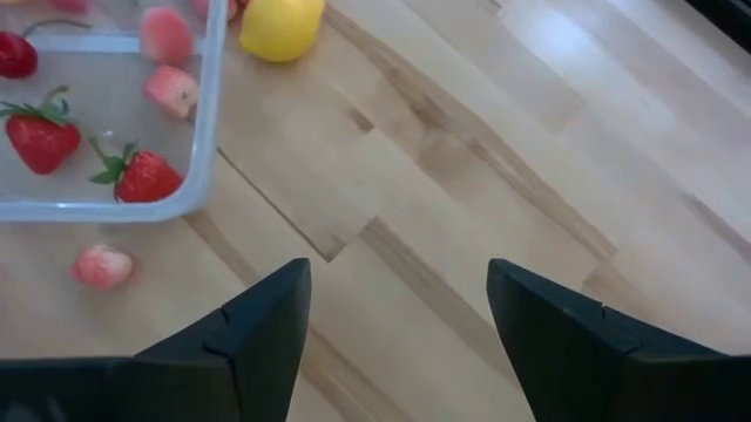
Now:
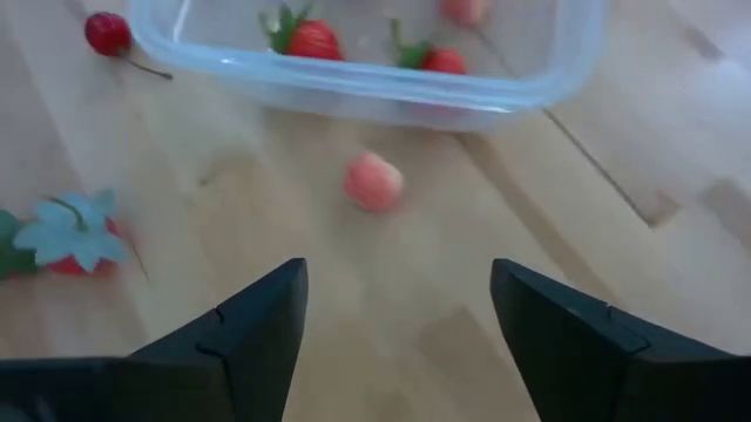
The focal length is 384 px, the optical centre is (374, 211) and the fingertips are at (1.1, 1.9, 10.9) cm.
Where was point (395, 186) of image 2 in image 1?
[113, 269]
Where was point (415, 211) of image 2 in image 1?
[149, 280]
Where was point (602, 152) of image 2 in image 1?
[291, 209]
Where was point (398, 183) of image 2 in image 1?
[120, 265]
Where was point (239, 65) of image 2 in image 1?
out of view
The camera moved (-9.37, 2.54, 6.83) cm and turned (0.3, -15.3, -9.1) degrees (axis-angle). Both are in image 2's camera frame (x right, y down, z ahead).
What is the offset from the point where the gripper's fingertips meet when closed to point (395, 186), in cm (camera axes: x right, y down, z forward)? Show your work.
Same point in image 1: (113, 269)
Lens distortion: small
With the camera's turn undone = (113, 269) rotated by (-0.3, 15.3, 9.1) degrees = (237, 234)
Disparity in x = 237 - 395 = -158 px
Pixels from centre = 237 - 374 = -137 px
Depth = (focal length * move right - pixels from centre * move ahead) / disparity = (384 * (-9.37) - (-137) * 6.83) / (-158) = (-3598.08 - (-935.71)) / (-158) = -2662.37 / (-158) = 16.9 cm
Right of the camera = (x - centre x) * depth / focal length = (395 - 374) * 16.9 / 384 = 0.9 cm
Down from the camera = (y - centre y) * depth / focal length = (186 - 211) * 16.9 / 384 = -1.1 cm
From the fingertips = (right, down, depth) - fingertips = (0.9, -1.1, 16.9) - (1.1, 1.9, 10.9) = (-0.2, -3.0, 6.0) cm
Between the fingers? no
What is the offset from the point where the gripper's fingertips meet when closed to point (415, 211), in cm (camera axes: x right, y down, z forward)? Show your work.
Same point in image 1: (149, 280)
Lens distortion: small
With the camera's turn undone = (149, 280) rotated by (-0.3, 15.3, 9.1) degrees = (263, 250)
Disparity in x = 263 - 415 = -152 px
Pixels from centre = 263 - 374 = -111 px
Depth = (focal length * move right - pixels from centre * move ahead) / disparity = (384 * (-9.37) - (-111) * 6.83) / (-152) = (-3598.08 - (-758.13)) / (-152) = -2839.95 / (-152) = 18.7 cm
Right of the camera = (x - centre x) * depth / focal length = (415 - 374) * 18.7 / 384 = 2.0 cm
Down from the camera = (y - centre y) * depth / focal length = (211 - 211) * 18.7 / 384 = 0.0 cm
From the fingertips = (right, down, depth) - fingertips = (2.0, 0.0, 18.7) - (1.1, 1.9, 10.9) = (0.9, -1.9, 7.8) cm
Between the fingers? no
